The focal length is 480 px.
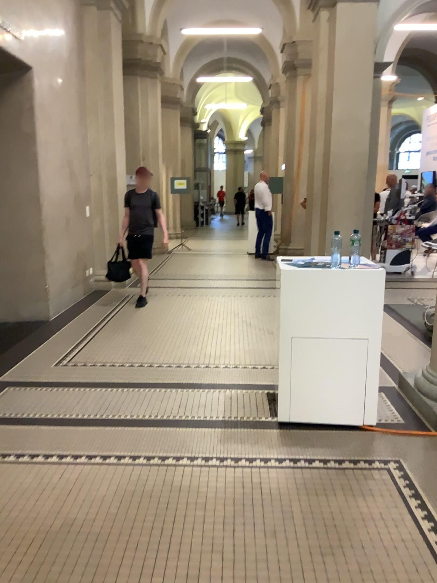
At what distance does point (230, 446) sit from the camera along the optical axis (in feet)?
9.17

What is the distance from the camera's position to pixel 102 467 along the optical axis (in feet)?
8.49

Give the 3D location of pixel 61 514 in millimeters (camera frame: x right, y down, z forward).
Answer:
(-711, 1045, 2203)

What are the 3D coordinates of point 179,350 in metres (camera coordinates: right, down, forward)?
(-0.35, 0.61, 4.50)

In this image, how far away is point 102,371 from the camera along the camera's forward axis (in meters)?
4.01

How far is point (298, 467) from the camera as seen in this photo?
2574 millimetres

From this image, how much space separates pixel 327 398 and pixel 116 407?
4.65 ft

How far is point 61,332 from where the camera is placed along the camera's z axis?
16.4 ft

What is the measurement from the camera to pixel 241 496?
2334 millimetres

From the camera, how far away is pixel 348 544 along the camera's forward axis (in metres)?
2.01

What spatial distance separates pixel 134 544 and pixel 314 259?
185 cm

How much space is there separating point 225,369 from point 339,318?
4.82 ft

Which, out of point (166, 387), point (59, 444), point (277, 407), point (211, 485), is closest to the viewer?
point (211, 485)

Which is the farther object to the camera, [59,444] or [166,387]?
[166,387]

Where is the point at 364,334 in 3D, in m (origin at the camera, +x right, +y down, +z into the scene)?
(0.86, 0.29, 2.85)

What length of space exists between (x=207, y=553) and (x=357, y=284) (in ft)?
5.34

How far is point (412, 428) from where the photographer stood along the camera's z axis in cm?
302

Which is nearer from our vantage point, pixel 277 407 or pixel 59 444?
pixel 59 444

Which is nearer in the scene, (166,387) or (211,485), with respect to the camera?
(211,485)

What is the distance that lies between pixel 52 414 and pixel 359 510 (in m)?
2.00

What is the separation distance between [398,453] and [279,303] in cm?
107

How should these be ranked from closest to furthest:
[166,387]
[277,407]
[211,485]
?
[211,485]
[277,407]
[166,387]

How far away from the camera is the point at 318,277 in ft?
9.32
